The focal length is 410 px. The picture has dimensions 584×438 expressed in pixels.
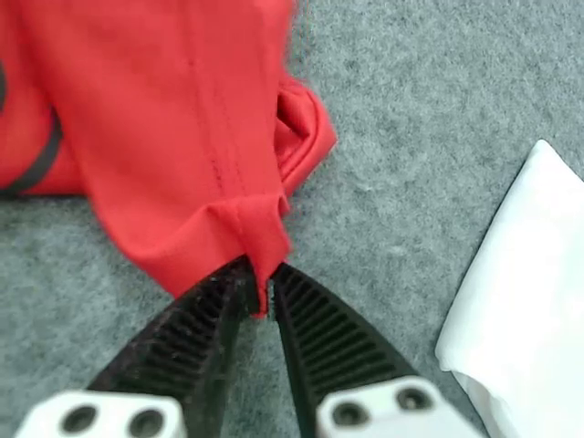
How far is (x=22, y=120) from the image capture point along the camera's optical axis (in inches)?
4.67

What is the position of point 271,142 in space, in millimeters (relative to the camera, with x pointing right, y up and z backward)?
(-5, 24, -140)

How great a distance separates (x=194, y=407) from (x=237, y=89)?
0.315ft

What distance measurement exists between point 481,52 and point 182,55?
0.573 feet

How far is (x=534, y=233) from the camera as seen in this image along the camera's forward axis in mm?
198

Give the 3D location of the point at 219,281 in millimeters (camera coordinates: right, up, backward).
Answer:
(-20, -20, -120)

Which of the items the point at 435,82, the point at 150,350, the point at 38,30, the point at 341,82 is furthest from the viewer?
the point at 435,82

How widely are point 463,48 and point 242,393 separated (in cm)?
20.1

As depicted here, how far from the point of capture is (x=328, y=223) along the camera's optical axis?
172 mm

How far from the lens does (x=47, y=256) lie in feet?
0.420

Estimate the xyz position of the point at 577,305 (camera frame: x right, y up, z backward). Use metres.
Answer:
(0.140, -0.044, -0.200)

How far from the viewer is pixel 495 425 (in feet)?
0.547

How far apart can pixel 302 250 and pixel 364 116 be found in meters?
0.069

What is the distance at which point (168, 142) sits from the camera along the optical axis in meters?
0.130

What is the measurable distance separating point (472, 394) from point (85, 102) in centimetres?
18.1

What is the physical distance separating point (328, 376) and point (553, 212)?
6.82 inches

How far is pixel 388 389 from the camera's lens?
0.078 meters

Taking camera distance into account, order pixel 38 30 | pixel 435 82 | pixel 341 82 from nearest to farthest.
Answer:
pixel 38 30 → pixel 341 82 → pixel 435 82

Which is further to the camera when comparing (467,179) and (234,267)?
(467,179)

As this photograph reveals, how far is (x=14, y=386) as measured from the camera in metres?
0.120

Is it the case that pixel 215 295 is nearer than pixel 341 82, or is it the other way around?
pixel 215 295

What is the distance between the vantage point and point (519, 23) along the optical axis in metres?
0.247
